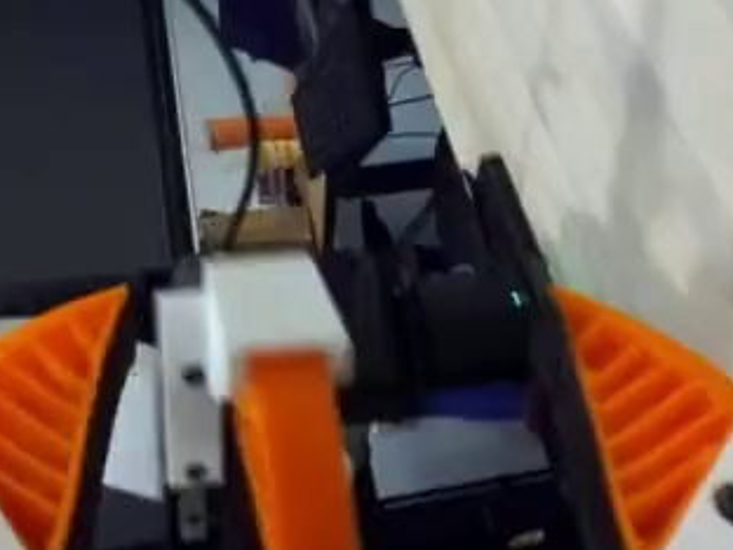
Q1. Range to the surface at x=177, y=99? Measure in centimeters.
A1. 216.6 centimeters

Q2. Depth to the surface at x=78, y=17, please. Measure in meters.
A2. 2.185 meters

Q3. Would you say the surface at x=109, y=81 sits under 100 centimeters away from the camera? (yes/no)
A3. No

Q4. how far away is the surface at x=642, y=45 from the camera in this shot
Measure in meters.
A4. 0.327 meters

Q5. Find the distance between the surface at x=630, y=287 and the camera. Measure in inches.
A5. 14.4 inches

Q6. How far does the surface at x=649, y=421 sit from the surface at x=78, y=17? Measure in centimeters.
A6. 226.6 centimeters

